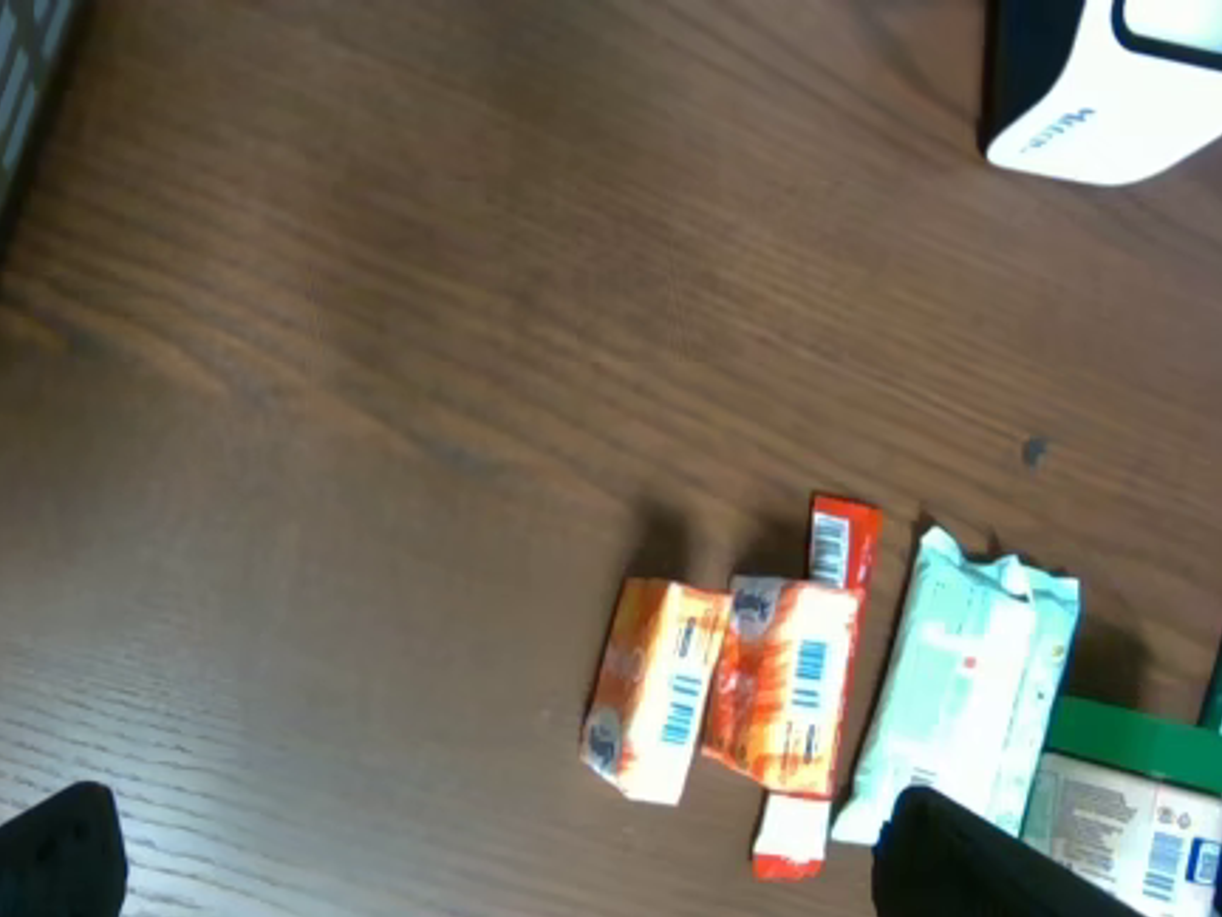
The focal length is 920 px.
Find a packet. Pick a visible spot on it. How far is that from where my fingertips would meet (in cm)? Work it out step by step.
Where the fingertips would meet: at (484, 836), depth: about 9.5 cm
Packet: at (666, 638), depth: about 31.3 cm
Forward = object depth - fingertip depth = 31.3 - 9.5 = 21.8 cm
Right of the fingertips: about 6.0 cm
Down from the fingertips: about 0.9 cm
Distance = sqrt(forward^2 + right^2 + down^2) = sqrt(21.8^2 + 6.0^2 + 0.9^2) = 22.6 cm
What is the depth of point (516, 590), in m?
0.356
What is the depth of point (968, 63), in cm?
40.8
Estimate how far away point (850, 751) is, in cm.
38.5
